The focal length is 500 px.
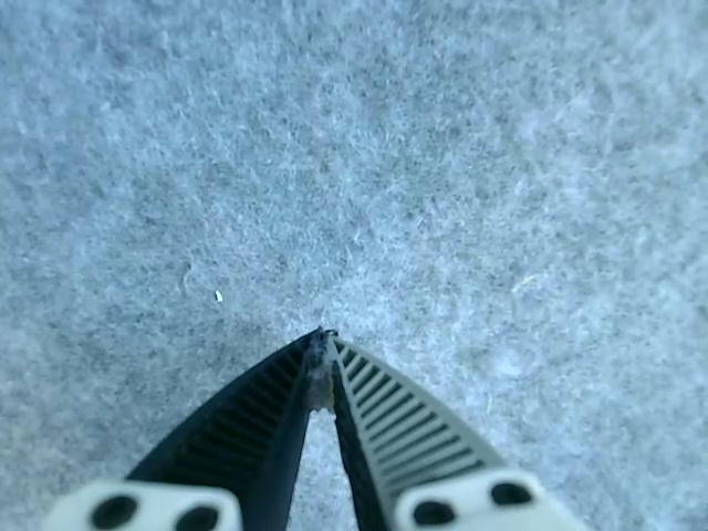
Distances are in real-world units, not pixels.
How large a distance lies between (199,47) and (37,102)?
0.130ft

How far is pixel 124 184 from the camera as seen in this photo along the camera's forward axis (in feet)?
0.39

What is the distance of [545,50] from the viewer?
0.359ft

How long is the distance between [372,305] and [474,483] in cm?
6.2

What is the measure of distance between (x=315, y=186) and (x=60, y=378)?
0.09 meters

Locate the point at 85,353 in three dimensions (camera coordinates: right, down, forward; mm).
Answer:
(-74, 24, 138)

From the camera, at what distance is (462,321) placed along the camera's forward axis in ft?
0.44

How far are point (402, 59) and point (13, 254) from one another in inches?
4.20

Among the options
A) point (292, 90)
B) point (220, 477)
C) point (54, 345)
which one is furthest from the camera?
point (54, 345)

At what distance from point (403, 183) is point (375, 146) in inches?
0.43

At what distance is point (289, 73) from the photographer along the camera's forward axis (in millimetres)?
111

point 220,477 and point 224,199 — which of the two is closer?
point 220,477

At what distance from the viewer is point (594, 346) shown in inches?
5.41

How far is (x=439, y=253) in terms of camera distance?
0.415 ft

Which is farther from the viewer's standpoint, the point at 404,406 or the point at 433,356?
the point at 433,356

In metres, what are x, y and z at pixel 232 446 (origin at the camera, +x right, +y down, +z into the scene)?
(-0.021, 0.032, 0.088)

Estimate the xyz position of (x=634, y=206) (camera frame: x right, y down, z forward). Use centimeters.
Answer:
(6.8, -1.5, 12.2)

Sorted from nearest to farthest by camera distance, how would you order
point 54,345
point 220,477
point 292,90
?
point 220,477 < point 292,90 < point 54,345

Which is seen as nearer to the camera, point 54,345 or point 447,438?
point 447,438

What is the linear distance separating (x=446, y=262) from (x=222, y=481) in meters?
0.07

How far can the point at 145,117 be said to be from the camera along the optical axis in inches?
4.50

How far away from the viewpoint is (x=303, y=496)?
0.523 feet

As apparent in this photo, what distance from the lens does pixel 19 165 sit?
0.12 meters
